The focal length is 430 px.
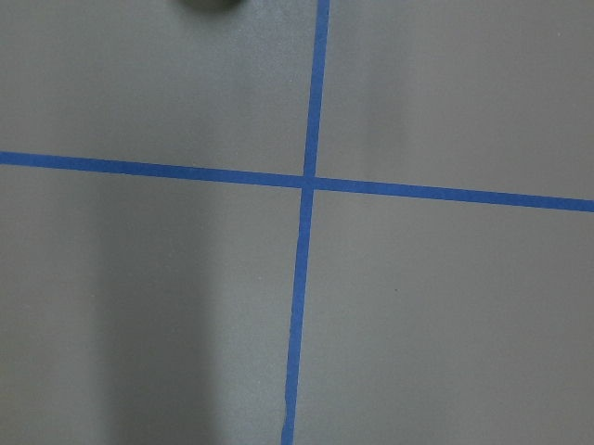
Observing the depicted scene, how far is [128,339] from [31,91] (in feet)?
0.697

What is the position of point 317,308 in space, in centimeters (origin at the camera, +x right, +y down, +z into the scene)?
(1.7, 7.3, 35.8)

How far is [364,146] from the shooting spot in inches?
13.98

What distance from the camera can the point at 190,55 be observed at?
0.343 meters

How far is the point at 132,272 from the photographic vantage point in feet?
1.138

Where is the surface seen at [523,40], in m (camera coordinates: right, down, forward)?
(0.191, -0.153, 0.360)

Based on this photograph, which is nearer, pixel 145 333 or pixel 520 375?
pixel 145 333

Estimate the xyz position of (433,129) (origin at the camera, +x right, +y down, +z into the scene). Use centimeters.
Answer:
(11.4, -7.7, 35.8)

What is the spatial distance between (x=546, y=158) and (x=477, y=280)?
120 mm

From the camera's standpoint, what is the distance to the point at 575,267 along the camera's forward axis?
0.371 metres

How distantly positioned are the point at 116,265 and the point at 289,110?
0.188m

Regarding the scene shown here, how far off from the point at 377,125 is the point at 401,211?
7.5cm

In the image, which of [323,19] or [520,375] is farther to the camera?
[520,375]

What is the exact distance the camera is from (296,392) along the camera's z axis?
1.181 ft

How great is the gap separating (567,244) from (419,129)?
0.540 ft

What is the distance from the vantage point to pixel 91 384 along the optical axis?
348mm

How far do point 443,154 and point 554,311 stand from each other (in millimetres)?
170

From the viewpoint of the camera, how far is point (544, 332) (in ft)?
1.221

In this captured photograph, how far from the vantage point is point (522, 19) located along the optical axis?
36.0 centimetres

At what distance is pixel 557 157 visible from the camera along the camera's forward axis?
366mm
